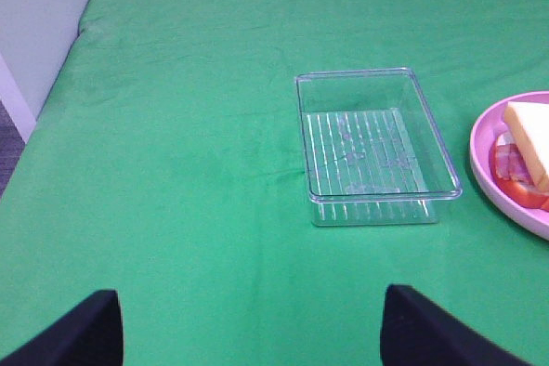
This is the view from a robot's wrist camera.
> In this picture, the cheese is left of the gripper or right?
right
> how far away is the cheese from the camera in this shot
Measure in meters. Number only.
0.450
